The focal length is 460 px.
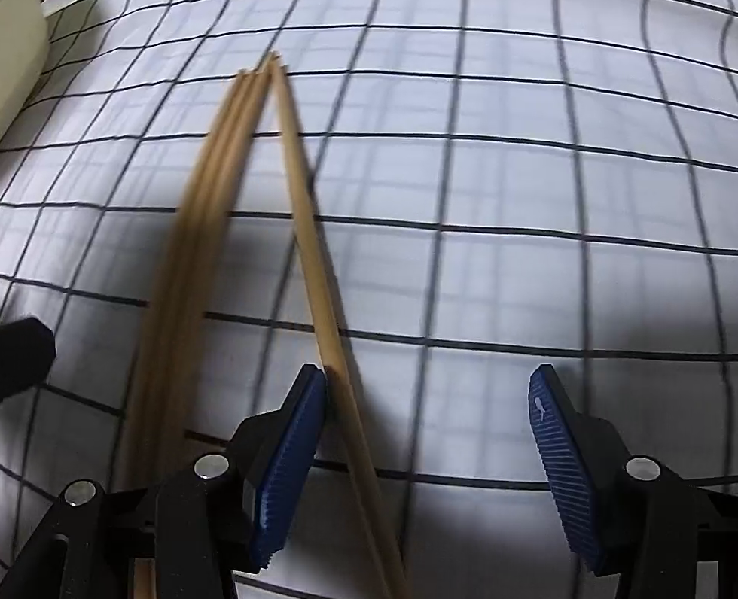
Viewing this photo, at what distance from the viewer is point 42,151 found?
0.204 metres

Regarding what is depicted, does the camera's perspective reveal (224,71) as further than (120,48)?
No

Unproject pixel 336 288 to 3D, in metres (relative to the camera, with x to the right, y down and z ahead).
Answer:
(-0.010, -0.003, 0.144)

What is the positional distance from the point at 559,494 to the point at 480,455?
0.105ft

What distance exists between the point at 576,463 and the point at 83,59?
345mm

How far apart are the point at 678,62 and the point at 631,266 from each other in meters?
0.131

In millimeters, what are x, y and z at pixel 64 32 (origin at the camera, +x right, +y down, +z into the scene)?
(-253, -203, 265)

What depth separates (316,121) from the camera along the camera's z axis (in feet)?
0.578

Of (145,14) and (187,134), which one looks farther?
(145,14)

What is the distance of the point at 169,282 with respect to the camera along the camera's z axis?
15.1 cm

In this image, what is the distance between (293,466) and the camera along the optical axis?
0.091 m

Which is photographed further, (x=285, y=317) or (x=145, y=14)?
(x=145, y=14)

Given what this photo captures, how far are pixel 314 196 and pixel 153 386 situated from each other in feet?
0.280

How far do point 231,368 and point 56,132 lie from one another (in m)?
0.192

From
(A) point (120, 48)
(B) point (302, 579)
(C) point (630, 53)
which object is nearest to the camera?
(B) point (302, 579)

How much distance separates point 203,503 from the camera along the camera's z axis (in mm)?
70

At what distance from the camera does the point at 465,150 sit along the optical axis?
0.522ft

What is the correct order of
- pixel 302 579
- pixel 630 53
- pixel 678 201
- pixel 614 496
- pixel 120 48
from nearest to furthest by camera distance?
pixel 614 496
pixel 302 579
pixel 678 201
pixel 630 53
pixel 120 48

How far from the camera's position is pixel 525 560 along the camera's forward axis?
0.338ft

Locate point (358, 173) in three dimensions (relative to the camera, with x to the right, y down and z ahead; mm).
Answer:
(-4, -45, 162)

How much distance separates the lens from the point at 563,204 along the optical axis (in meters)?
0.144

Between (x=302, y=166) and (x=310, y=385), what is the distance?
3.52 inches

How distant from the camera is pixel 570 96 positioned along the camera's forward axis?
0.539 feet
